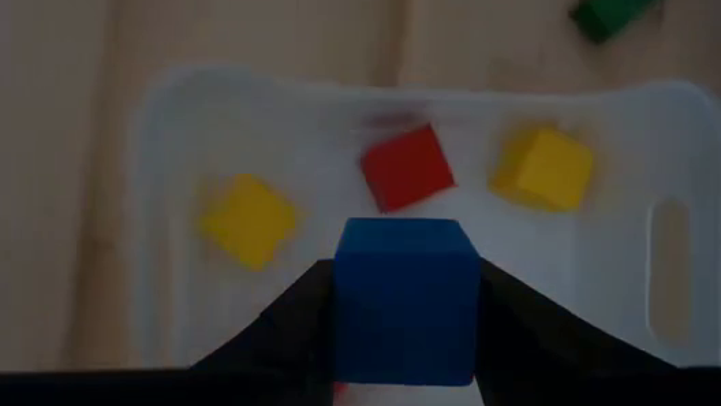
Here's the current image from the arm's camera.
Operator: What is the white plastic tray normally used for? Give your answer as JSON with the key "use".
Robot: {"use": "storing and carrying small items"}
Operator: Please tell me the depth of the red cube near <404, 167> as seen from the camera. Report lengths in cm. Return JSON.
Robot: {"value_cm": 18.7}
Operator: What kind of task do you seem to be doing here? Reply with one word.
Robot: Pick-and-place
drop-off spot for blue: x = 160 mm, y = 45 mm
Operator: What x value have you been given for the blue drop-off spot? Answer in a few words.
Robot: 160 mm
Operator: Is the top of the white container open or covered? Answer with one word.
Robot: Open
